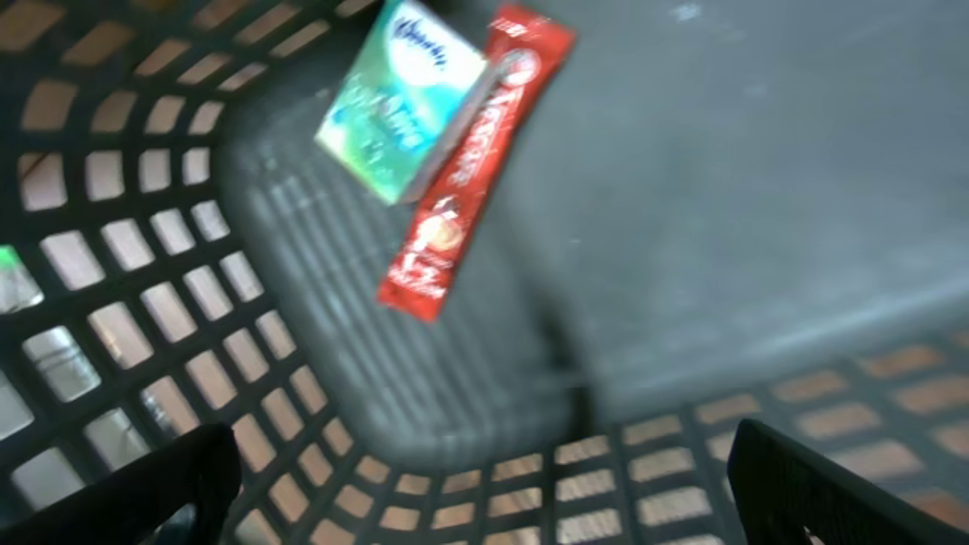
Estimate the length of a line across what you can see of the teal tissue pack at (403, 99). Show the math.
Actual span ~ 7.4 cm
Edges: (354, 175), (449, 29)
Span in pixels = sqrt((449 - 354)**2 + (175 - 29)**2) = 174 px
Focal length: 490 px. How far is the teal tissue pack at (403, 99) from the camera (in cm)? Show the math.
Depth = focal length * actual span / span in pixels = 490 * 7.4 / 174 = 20.8 cm
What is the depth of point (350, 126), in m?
0.22
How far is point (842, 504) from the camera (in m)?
0.07
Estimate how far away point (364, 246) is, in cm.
26.5
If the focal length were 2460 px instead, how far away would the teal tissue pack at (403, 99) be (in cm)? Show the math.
Depth = focal length * actual span / span in pixels = 2460 * 7.4 / 174 = 104.6 cm
